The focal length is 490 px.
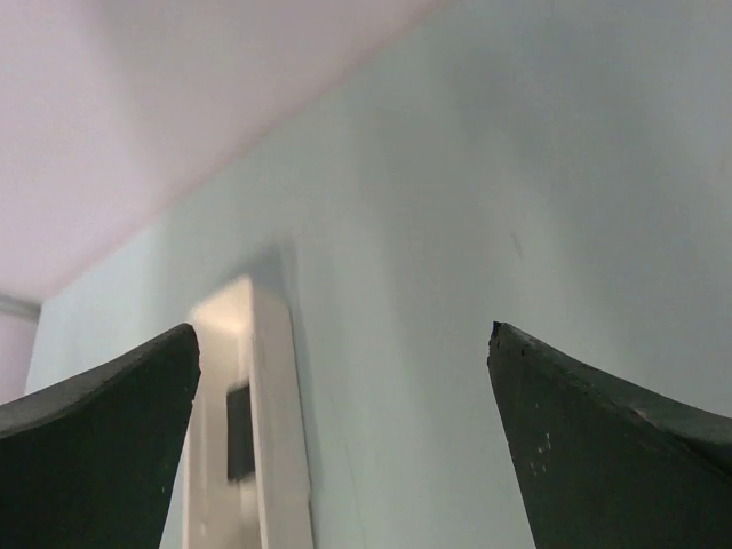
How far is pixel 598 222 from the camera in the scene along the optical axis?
1.151ft

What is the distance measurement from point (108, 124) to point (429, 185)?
427 mm

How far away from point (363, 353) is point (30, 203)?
584 millimetres

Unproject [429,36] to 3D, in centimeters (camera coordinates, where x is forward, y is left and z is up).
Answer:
(51.9, -6.6, 25.1)

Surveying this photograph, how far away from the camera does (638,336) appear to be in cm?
31.3

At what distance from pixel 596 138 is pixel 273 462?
1.147ft

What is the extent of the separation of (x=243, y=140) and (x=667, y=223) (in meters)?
0.514

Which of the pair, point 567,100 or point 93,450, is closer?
point 93,450

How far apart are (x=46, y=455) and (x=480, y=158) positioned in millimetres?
407

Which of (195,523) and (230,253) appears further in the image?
(230,253)

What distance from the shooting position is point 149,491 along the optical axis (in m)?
0.109

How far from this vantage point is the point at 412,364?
1.306ft

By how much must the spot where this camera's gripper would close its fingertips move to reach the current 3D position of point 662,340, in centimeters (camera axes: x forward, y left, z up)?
(15.5, -18.7, -2.2)

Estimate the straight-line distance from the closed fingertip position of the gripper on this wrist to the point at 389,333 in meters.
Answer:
0.275

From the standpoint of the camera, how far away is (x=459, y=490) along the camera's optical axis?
1.126 ft

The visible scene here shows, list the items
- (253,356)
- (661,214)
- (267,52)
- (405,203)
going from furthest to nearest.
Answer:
(267,52)
(405,203)
(253,356)
(661,214)

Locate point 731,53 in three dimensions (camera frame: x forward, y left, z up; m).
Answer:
(0.339, -0.245, 0.149)

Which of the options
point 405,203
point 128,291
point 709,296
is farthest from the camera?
point 128,291

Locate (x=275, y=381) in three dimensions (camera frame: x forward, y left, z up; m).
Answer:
(0.429, 0.080, -0.094)

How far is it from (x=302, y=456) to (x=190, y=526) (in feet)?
0.350

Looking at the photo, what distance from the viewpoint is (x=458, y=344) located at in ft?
1.250

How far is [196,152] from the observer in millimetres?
669

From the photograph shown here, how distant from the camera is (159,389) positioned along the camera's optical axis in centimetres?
11.5

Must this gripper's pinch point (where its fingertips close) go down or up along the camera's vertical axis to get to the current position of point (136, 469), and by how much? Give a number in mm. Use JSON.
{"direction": "down", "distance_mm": 24}

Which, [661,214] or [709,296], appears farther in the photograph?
[661,214]

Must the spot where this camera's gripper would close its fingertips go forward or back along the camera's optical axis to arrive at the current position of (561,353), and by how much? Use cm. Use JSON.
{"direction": "back", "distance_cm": 3.2}

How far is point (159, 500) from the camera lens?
0.116 meters
